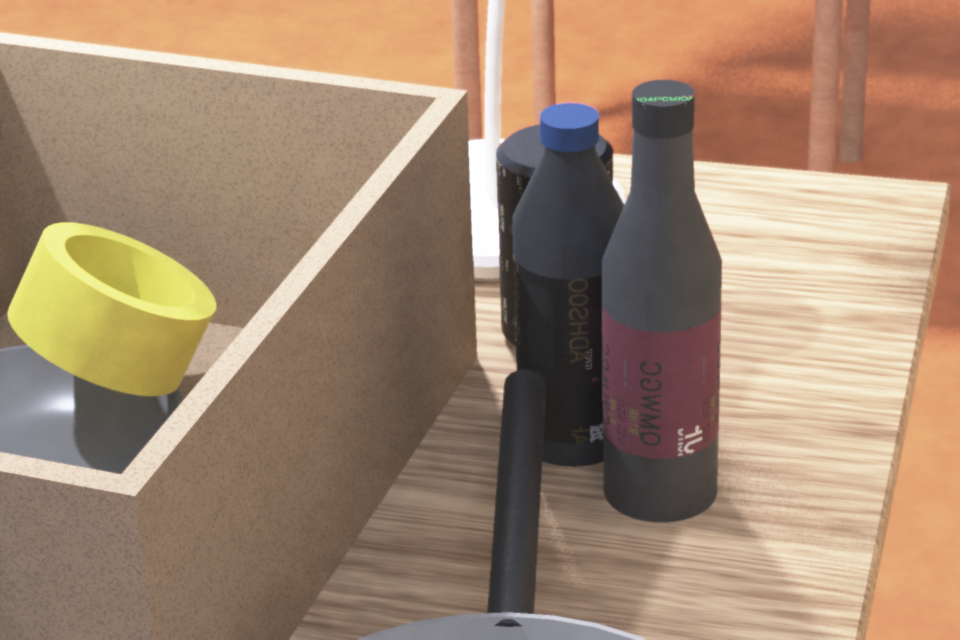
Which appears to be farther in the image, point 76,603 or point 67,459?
point 67,459

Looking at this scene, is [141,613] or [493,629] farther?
[493,629]

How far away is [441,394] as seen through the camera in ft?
4.434

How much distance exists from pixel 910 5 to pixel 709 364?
222.9 centimetres

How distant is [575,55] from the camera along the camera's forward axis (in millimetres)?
3244

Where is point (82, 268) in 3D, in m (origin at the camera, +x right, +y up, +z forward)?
(-0.219, 0.028, 1.337)

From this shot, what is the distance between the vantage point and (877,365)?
1.383m

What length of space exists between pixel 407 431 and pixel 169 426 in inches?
11.14

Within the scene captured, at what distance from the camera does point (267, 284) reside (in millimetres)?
1413

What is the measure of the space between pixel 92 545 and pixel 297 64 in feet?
7.460

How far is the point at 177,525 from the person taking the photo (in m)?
1.040

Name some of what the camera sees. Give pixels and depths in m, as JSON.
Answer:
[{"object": "bottle", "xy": [565, 280], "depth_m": 1.246}]

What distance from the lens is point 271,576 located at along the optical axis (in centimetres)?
115.1

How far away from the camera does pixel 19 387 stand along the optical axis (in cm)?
135.8

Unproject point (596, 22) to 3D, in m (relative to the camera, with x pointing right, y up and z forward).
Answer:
(0.160, 0.408, 3.335)

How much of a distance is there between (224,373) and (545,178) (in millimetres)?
239

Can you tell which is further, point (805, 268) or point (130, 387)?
point (805, 268)

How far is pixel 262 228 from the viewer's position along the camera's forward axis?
139.4 cm
